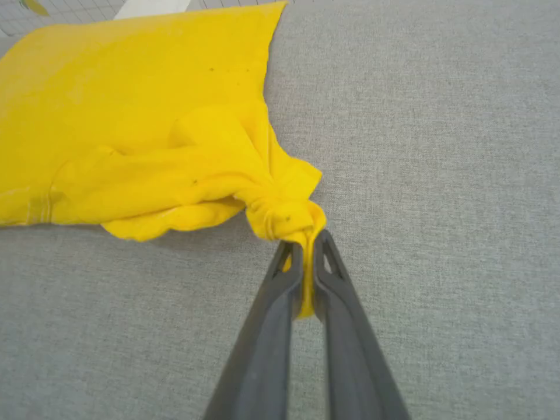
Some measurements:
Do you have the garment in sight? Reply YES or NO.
YES.
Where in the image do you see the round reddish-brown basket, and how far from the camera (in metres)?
Not in frame.
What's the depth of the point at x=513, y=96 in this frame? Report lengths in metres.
0.183 metres.
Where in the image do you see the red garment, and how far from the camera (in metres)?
No red garment visible.
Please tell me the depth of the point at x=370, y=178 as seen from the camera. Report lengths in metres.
0.173 metres.
